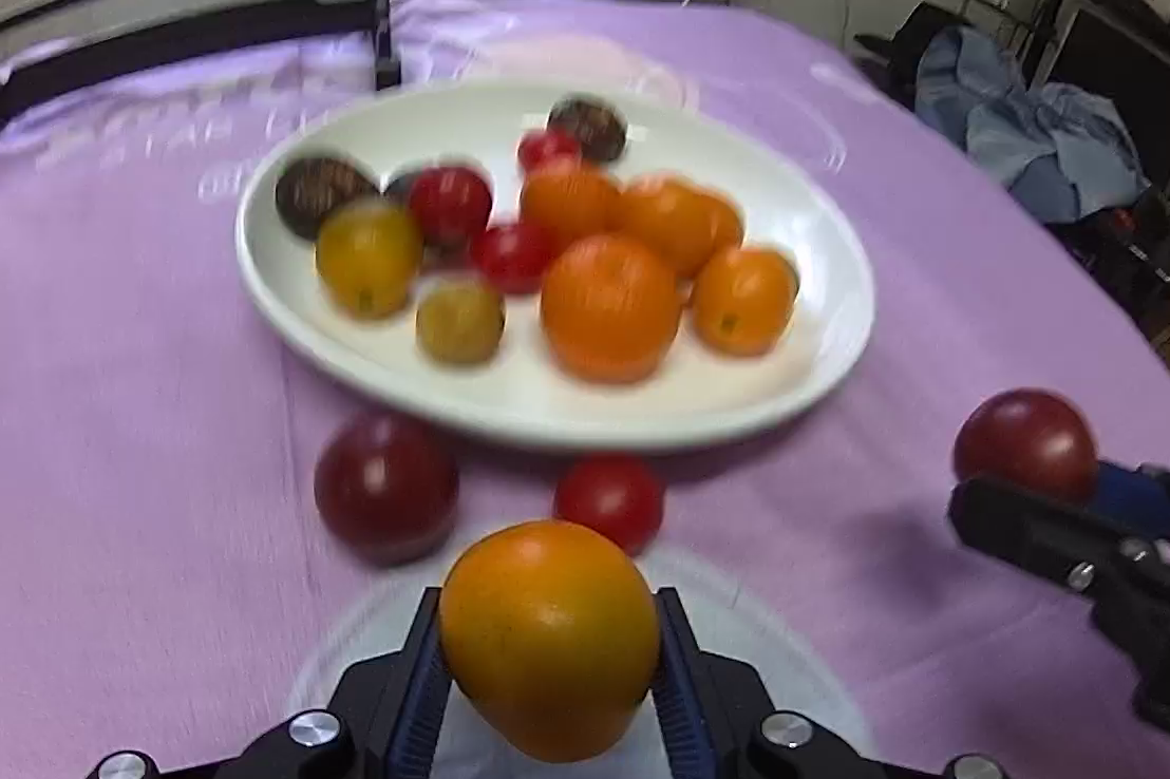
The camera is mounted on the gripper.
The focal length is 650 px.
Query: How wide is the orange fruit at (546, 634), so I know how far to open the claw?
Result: 3.9 centimeters
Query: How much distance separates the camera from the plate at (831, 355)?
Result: 21.1 centimeters
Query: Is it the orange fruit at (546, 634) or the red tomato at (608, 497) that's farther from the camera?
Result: the red tomato
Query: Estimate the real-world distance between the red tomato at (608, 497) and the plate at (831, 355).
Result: 10.4 centimeters
